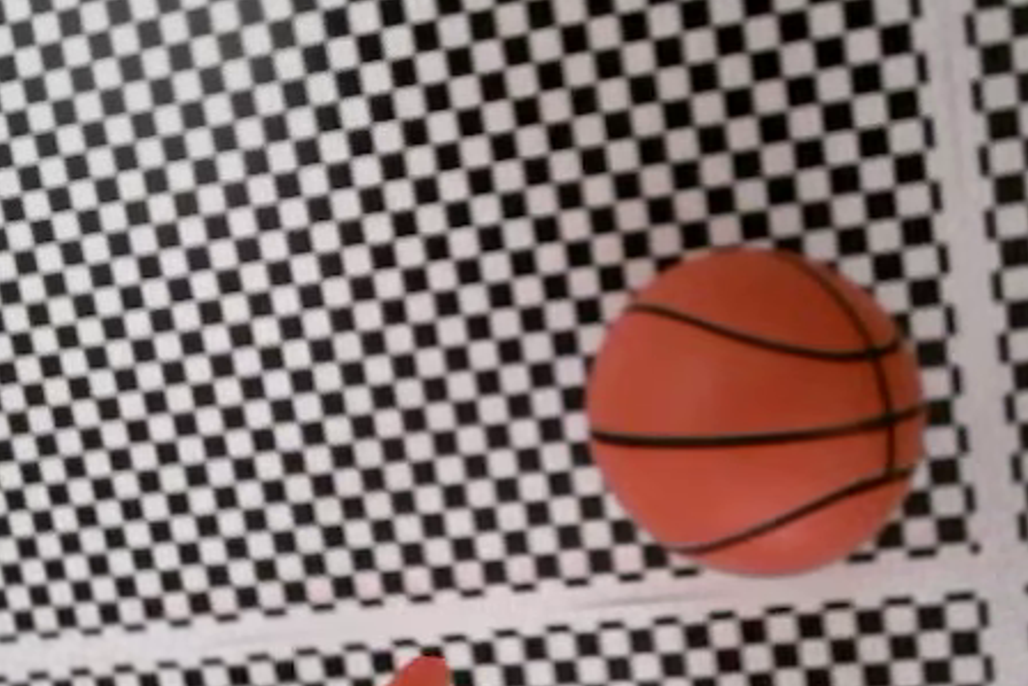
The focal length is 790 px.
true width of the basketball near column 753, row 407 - 5.8 centimetres.
